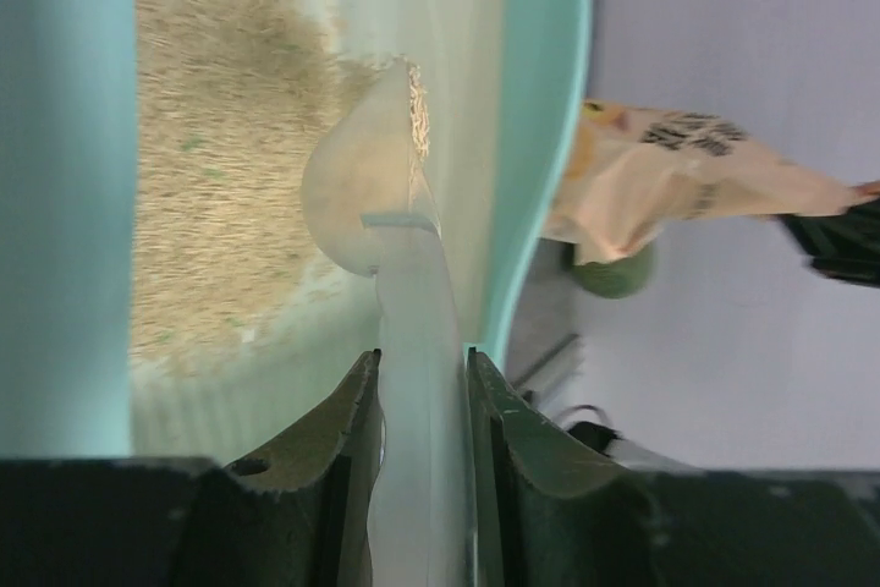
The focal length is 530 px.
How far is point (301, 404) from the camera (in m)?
0.388
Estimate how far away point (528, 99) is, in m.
0.337
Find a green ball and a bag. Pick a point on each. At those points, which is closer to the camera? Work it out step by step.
Green ball: at (614, 280), depth ≈ 74.7 cm
Bag: at (664, 165), depth ≈ 34.9 cm
Comparison: 34.9 < 74.7
Answer: bag
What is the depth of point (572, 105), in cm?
31.1
